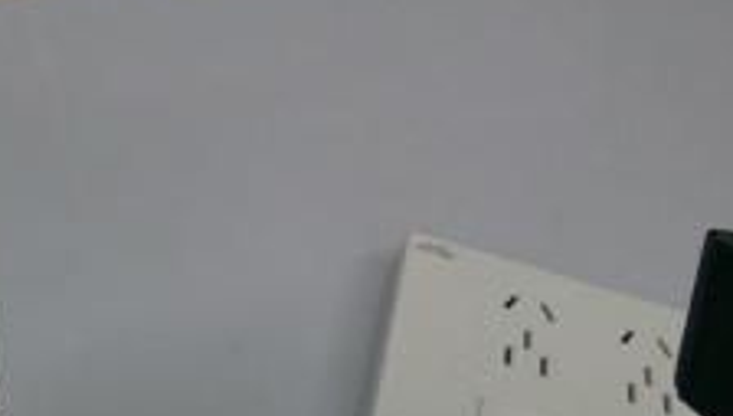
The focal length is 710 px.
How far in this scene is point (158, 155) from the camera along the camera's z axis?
0.31 meters

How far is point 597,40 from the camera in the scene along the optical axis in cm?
43.3

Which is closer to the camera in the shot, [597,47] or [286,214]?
[286,214]

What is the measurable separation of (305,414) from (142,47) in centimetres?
20.7

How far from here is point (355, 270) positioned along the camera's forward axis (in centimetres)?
29.1

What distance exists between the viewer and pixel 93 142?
305mm

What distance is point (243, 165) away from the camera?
0.32m

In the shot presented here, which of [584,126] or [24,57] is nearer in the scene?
[24,57]

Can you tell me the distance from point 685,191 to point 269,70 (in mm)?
211

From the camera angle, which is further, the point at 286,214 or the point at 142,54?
the point at 142,54

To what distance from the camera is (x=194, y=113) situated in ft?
1.08

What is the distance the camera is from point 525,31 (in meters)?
0.42

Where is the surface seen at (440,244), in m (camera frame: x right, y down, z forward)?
(0.027, 0.014, 0.278)

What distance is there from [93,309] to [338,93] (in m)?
0.17

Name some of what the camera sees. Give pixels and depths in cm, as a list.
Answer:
- power strip (577, 411): 24.3 cm

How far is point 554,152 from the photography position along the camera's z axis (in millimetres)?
361

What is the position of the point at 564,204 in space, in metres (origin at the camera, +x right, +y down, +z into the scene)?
(0.089, -0.001, 0.339)

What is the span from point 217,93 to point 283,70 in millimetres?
38
